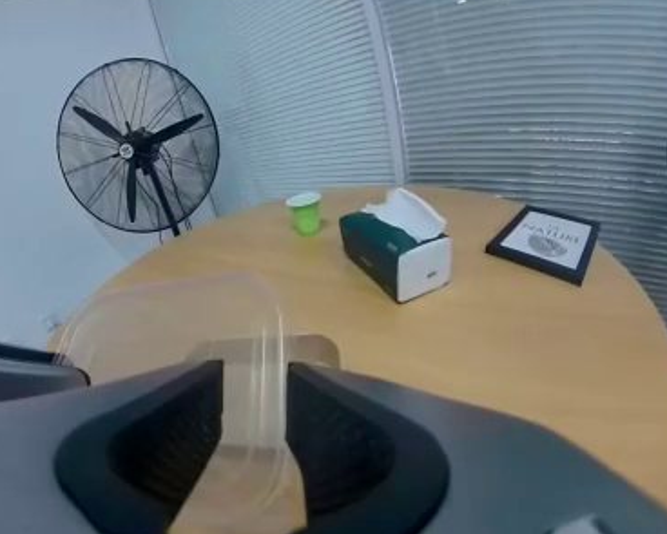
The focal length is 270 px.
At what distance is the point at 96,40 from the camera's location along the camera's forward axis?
0.727 meters

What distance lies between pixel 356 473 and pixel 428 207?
33.1 centimetres

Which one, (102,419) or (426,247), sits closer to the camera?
(102,419)

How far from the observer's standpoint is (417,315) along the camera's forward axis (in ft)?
1.133

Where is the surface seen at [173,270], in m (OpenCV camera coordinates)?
(-0.334, 0.014, 0.513)

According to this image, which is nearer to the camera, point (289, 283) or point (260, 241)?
point (289, 283)

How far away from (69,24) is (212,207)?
1277 millimetres

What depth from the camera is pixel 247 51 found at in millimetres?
811

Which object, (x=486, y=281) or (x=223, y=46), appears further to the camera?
(x=223, y=46)

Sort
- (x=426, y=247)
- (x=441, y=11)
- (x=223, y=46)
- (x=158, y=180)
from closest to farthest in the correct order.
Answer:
(x=426, y=247) < (x=441, y=11) < (x=223, y=46) < (x=158, y=180)

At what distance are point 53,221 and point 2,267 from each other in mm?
352

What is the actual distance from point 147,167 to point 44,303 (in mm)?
930

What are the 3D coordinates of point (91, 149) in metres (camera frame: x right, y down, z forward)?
(-0.980, -0.483, 0.777)

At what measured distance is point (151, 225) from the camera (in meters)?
1.060

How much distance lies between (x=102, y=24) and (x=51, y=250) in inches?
47.83

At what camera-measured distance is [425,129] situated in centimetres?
73.5

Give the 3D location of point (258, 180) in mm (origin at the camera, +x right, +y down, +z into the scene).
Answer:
(-325, -389, 1148)

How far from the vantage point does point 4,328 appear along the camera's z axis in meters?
0.741

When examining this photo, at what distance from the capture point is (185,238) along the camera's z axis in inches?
26.05

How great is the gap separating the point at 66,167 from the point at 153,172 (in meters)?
0.409

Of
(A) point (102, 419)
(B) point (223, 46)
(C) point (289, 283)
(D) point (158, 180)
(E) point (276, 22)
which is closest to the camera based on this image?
(A) point (102, 419)

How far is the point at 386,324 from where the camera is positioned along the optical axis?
1.117ft

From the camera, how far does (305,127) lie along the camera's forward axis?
2.962 feet
